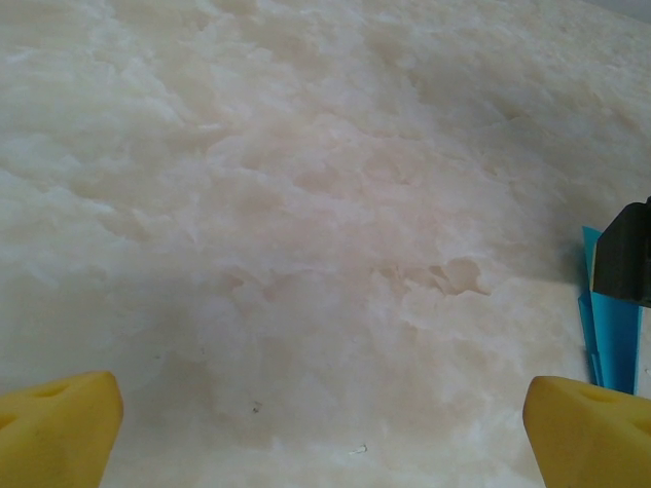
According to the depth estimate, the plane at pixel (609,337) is 277 mm from the camera.
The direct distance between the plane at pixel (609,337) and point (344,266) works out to 193 mm.
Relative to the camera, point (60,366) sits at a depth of 178 mm.
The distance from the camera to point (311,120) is 293 mm.
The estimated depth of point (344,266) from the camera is 247 mm.
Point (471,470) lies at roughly 216 mm from the camera.
